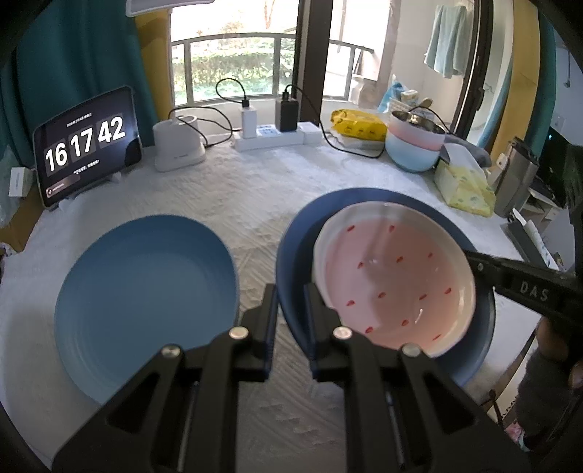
<question>Depth estimate for the spot at <332, 170>, please. (Unit: millimetres)</question>
<answer>370 millimeters</answer>
<question>Which is the far one, the spot at <151, 307> or the spot at <452, 326>?</question>
<answer>the spot at <151, 307></answer>
<question>The spot at <454, 192> — depth (millimetres)?</question>
<answer>301 millimeters</answer>
